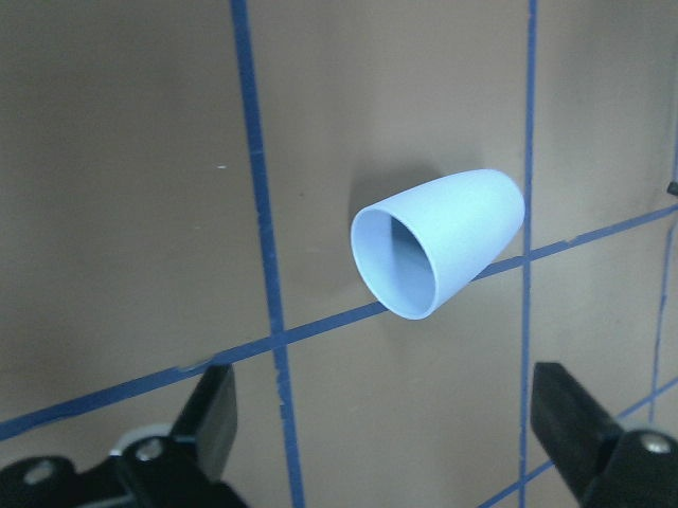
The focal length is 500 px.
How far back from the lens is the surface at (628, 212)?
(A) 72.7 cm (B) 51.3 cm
B
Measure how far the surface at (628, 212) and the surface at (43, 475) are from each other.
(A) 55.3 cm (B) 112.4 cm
A
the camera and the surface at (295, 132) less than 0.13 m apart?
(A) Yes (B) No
B
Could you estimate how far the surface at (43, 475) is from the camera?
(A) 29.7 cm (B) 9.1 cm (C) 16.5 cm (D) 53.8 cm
B
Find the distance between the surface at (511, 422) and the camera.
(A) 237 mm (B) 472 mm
B
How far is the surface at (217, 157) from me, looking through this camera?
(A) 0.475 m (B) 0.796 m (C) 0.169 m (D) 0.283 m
D
